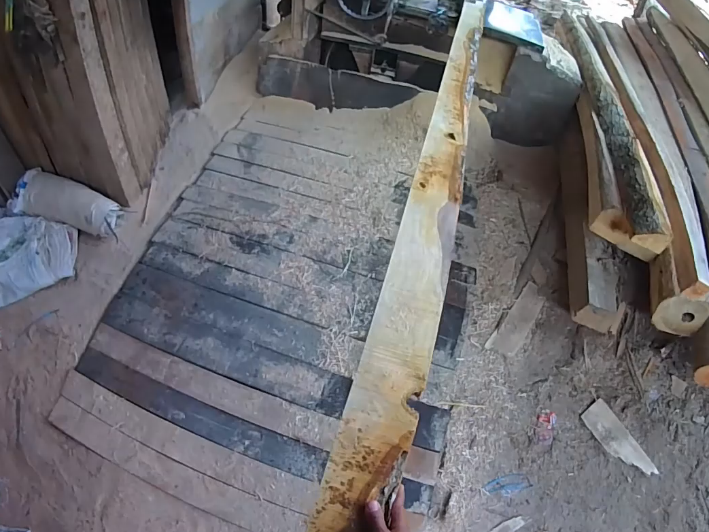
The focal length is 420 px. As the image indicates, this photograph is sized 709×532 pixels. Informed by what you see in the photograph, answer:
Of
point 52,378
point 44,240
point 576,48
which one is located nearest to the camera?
point 52,378

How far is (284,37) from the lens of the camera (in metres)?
2.21

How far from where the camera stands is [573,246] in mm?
1746

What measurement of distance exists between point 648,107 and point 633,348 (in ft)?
4.97

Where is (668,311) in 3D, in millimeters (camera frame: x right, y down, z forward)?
(1204, 148, 1265)

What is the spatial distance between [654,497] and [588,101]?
1.92 m

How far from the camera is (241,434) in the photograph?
136.0cm

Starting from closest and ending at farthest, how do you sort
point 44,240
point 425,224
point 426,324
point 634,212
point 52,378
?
point 426,324, point 425,224, point 634,212, point 52,378, point 44,240

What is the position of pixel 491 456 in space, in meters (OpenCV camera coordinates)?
(0.525, 0.716, 1.411)

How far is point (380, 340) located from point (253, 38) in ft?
9.40

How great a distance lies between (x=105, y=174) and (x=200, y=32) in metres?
1.01

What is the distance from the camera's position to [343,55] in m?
2.42

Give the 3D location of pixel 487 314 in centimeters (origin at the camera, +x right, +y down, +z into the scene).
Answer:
(58.5, 20.8, 176.6)

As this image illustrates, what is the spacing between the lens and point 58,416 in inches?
49.60

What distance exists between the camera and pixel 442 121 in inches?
46.49

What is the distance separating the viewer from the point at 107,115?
1469mm

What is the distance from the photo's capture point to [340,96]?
2416 millimetres

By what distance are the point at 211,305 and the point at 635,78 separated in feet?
9.59

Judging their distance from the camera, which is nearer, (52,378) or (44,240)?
(52,378)

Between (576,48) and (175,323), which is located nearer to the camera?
(175,323)

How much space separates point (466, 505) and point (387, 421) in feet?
3.14

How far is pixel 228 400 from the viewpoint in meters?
1.41
